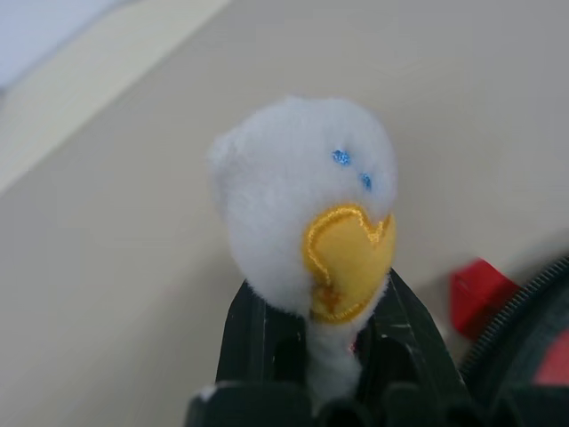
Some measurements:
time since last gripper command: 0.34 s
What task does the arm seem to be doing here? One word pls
Grasping
camera to the small white plush toy near x=308, y=208 distance pls
Measure in m.
0.061 metres
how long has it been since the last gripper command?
It has been 0.34 s since the last gripper command.
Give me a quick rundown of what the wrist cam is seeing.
A white plush bird head with a yellow bill and blue stitched eyes is at the dark gripper in the middle of the view. Behind it is a plain pale surface. A black and red item with a zipper is partly visible at the lower right.
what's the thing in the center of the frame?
a white plush bird toy
